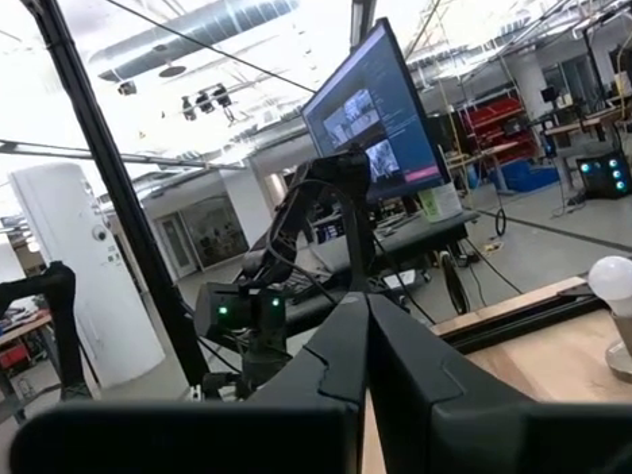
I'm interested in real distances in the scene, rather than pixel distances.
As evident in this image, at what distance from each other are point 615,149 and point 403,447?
5.367 m

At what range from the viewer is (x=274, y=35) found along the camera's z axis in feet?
14.041

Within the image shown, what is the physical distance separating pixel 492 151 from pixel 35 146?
515.4 cm

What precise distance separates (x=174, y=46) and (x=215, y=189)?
1.900 m

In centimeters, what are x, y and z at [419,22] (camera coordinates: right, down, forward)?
(115.5, -239.8, 482.5)

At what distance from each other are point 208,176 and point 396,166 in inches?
174.58

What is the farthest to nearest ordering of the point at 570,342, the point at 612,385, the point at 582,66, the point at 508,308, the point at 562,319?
the point at 582,66, the point at 508,308, the point at 562,319, the point at 570,342, the point at 612,385

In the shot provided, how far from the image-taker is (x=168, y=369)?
4.111m

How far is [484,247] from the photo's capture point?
434.7cm

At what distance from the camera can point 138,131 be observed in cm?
508.7

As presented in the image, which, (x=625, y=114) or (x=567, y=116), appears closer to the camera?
(x=625, y=114)

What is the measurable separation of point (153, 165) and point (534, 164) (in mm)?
4746

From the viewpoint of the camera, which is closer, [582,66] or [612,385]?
[612,385]

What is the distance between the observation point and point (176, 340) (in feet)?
2.639

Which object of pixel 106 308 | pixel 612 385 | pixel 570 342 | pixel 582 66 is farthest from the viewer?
pixel 582 66

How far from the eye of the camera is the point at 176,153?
17.281 feet

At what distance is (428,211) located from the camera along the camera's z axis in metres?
1.312

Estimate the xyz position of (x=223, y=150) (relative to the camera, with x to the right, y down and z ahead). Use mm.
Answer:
(-1125, -1054, 5345)

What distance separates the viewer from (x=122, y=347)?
4163 mm

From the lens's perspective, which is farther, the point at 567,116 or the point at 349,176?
the point at 567,116

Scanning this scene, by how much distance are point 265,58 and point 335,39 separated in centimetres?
79.5

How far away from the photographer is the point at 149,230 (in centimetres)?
79.9

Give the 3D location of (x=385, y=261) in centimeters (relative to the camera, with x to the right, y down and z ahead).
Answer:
(19.9, 6.9, 124.7)
